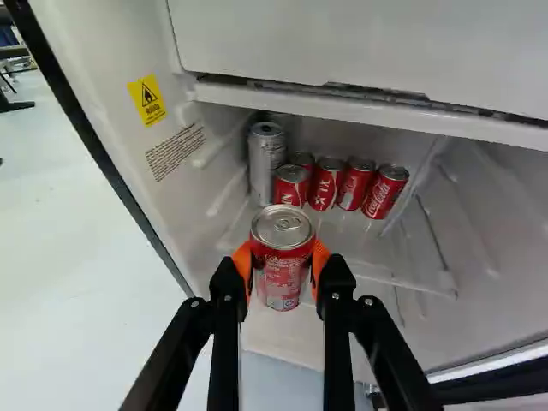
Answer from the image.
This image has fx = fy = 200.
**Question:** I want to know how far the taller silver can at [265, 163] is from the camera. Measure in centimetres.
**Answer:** The taller silver can at [265, 163] lies at roughly 35.2 cm from the camera.

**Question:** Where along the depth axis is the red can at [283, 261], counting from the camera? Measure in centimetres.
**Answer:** The camera is separated from the red can at [283, 261] by 15.0 cm.

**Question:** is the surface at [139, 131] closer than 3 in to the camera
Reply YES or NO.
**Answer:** NO

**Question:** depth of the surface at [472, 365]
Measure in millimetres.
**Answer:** In camera coordinates, the surface at [472, 365] has a depth of 271 mm.

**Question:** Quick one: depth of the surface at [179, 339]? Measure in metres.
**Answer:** The camera is separated from the surface at [179, 339] by 0.101 m.

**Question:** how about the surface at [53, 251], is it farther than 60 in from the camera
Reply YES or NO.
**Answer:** NO

